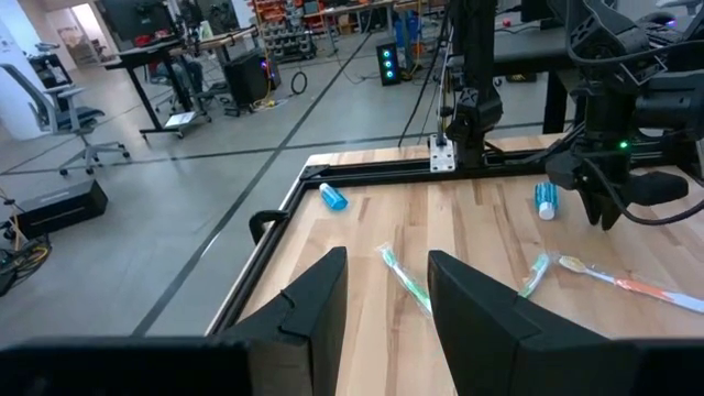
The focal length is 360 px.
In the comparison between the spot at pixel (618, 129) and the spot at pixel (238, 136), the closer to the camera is the spot at pixel (618, 129).
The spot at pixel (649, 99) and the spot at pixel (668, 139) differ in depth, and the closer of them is the spot at pixel (649, 99).
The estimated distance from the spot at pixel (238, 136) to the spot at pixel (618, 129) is 374.8 centimeters.
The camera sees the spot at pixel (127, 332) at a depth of 173.1 centimeters.
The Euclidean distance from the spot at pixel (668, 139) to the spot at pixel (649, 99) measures 26.7 centimeters.
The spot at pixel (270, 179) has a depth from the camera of 280.9 centimeters.
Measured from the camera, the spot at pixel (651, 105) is 42.0 centimeters away.
